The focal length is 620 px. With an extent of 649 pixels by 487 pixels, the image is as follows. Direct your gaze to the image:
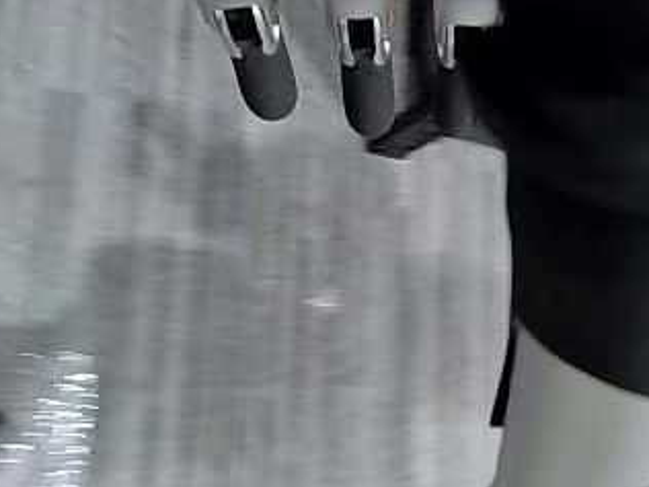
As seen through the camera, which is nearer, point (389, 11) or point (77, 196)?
point (389, 11)

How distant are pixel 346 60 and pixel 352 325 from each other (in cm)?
51.4

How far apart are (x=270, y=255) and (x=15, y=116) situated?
0.24m

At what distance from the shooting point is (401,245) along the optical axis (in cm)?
69.6

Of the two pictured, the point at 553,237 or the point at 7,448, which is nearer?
the point at 553,237

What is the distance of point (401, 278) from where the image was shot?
0.69m

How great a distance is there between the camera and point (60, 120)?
0.61 meters

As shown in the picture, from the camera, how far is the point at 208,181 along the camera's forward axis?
63.4 cm

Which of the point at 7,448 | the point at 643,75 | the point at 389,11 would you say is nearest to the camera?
the point at 643,75

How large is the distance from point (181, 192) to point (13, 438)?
24.9cm

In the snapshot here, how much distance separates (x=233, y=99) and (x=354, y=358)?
0.956 ft

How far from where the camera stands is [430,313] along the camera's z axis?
2.272ft

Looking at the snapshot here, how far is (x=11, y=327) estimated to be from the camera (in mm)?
569

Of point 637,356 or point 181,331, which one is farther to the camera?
point 181,331

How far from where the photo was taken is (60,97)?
612 mm

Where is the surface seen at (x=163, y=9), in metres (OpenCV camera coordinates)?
(-0.149, -0.226, 0.651)

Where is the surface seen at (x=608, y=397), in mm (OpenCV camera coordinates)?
(38, 21, 76)

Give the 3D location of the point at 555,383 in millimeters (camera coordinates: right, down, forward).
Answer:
(33, 20, 82)

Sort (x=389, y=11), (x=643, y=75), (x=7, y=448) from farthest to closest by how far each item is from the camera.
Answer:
(x=7, y=448)
(x=389, y=11)
(x=643, y=75)

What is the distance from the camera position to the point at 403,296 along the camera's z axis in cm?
68.3

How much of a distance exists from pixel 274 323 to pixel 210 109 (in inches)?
8.66

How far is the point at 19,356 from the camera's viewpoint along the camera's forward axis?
56.8cm

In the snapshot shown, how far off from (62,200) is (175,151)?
4.15 inches
